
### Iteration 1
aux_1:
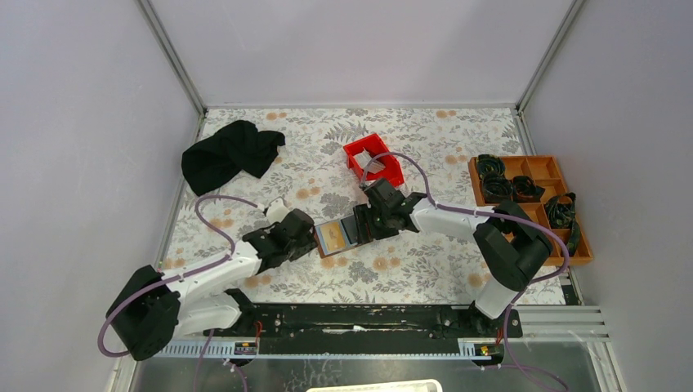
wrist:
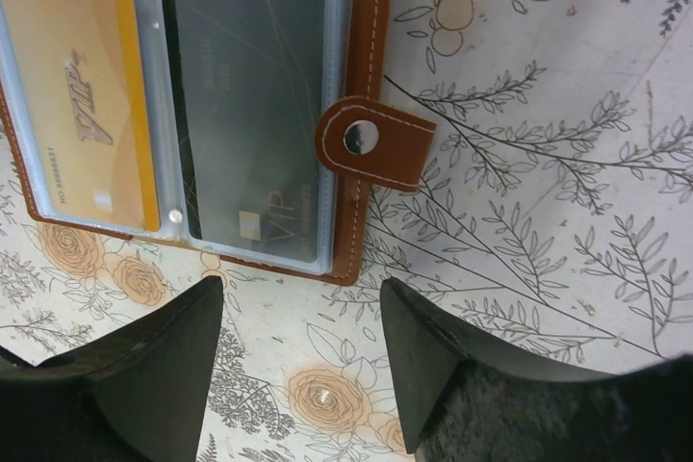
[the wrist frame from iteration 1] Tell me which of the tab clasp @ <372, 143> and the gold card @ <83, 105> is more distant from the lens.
The gold card


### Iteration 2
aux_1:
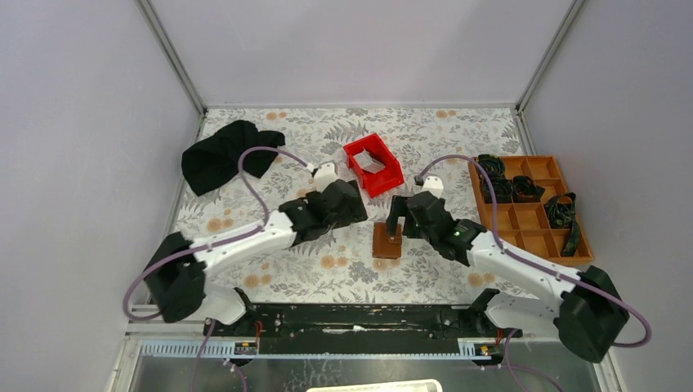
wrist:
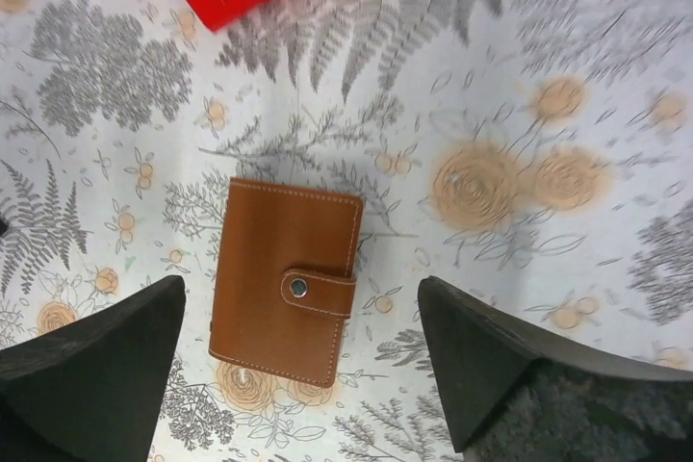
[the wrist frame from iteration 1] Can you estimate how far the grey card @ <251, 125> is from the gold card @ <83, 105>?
Roughly 2.7in

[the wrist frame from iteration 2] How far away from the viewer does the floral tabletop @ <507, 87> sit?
Roughly 8.1in

